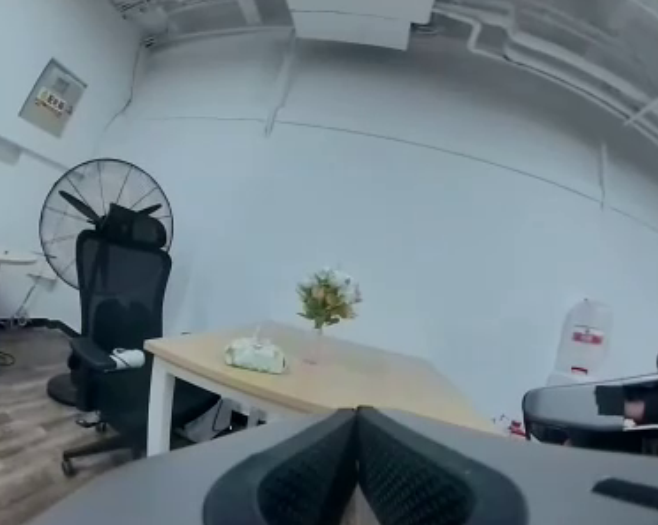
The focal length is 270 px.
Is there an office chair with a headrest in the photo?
Yes, a black office chair with a headrest is visible on the left.

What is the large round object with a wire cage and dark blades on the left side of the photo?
It is a large fan.

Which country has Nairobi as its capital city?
Kenya

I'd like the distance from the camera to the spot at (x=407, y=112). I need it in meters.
about 1.75 meters

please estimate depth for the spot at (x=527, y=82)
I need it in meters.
about 1.68 meters

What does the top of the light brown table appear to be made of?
Wood or wood laminate

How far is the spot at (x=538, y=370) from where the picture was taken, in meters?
about 1.35 meters

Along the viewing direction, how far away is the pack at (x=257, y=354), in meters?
about 0.69 meters

